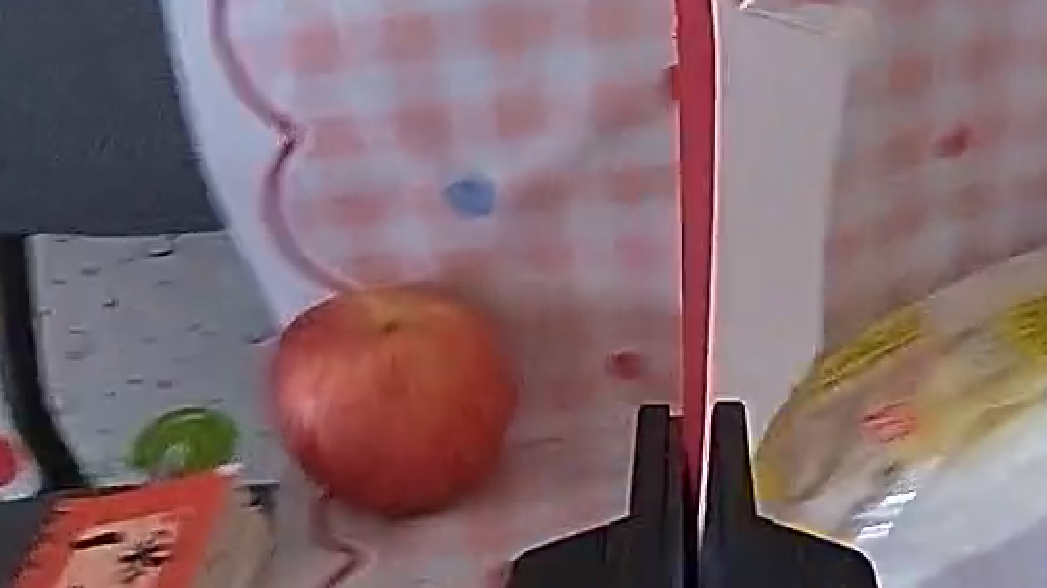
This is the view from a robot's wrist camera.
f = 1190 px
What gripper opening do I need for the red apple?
7.8 centimetres
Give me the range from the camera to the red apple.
34.6 centimetres
